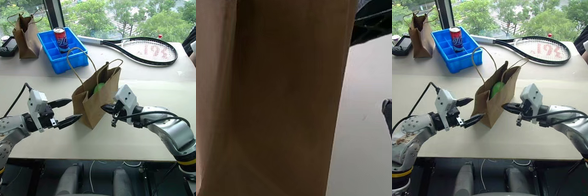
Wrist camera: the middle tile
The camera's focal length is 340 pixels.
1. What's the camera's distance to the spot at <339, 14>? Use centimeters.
11.1 cm.
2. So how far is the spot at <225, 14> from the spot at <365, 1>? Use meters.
0.094 m.
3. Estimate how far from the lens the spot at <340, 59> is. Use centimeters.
12.2 cm.
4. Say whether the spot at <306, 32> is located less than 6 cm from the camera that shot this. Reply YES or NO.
NO.
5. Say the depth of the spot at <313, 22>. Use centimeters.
11.2 cm.
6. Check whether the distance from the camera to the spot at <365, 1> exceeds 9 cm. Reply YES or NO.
YES.
